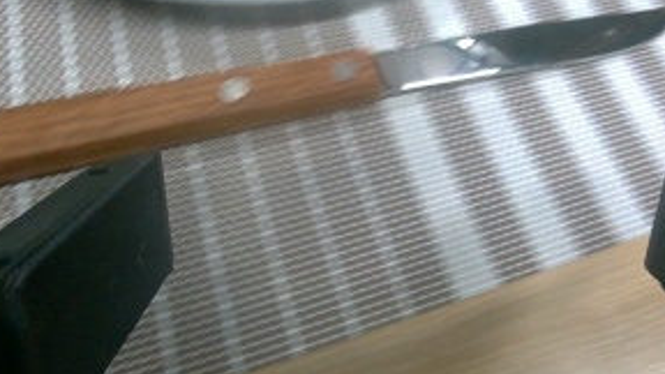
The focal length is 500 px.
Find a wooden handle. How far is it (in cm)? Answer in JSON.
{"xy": [45, 137], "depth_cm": 10.6}
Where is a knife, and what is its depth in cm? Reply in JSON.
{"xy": [8, 146], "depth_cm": 10.4}
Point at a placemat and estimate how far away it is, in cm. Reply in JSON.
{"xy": [361, 215], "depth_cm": 11.9}
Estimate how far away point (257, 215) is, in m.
0.12
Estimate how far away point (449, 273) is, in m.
0.12
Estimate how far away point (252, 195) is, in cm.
11.8
